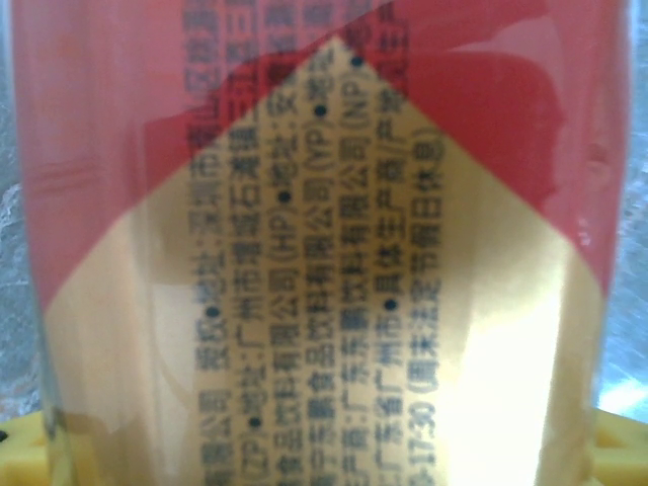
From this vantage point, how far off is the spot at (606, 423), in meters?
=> 0.066 meters
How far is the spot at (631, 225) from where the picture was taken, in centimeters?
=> 10.0 centimeters
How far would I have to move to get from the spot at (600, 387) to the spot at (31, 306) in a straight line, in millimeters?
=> 151 millimeters
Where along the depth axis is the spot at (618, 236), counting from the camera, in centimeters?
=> 10.0 centimeters
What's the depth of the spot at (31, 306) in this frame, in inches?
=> 4.1 inches
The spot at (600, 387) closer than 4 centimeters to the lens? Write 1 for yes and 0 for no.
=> 0
